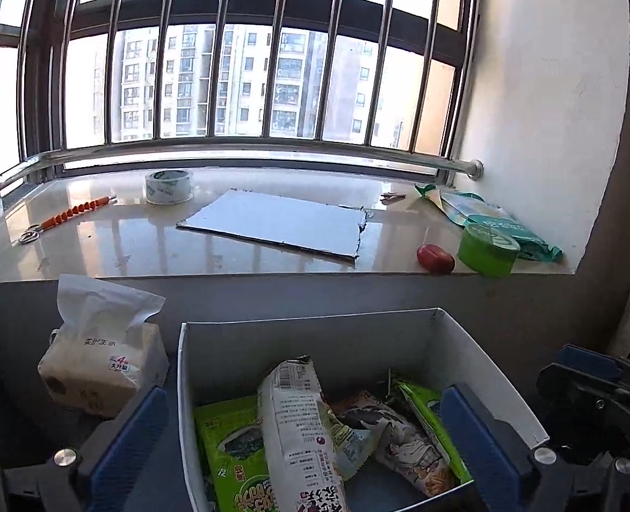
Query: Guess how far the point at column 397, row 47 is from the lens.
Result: It's roughly 70.3 centimetres from the lens.
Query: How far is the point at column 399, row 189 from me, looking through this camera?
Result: It's 85.1 centimetres away.
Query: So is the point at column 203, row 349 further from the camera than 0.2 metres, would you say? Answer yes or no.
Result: yes
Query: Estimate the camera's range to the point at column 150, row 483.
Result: The depth is 23.6 centimetres.
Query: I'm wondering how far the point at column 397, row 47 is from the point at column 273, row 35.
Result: They're about 31.1 centimetres apart.
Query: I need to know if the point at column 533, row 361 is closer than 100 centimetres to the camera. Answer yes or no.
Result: yes
